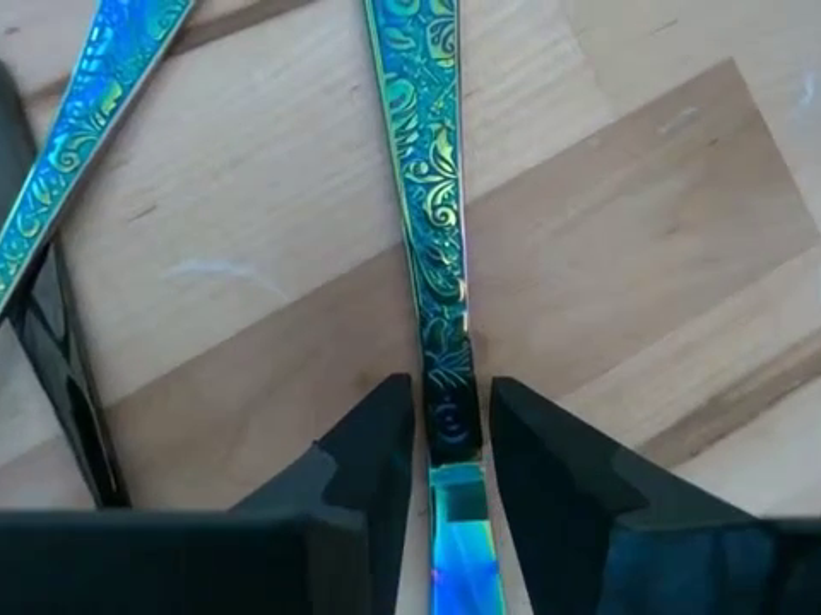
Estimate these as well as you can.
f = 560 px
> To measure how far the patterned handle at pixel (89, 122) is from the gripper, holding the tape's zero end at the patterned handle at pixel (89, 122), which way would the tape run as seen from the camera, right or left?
Right
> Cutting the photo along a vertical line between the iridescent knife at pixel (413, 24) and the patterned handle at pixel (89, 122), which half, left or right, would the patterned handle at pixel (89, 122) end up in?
Left
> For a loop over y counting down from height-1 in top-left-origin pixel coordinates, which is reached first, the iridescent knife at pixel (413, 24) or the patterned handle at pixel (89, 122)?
The patterned handle
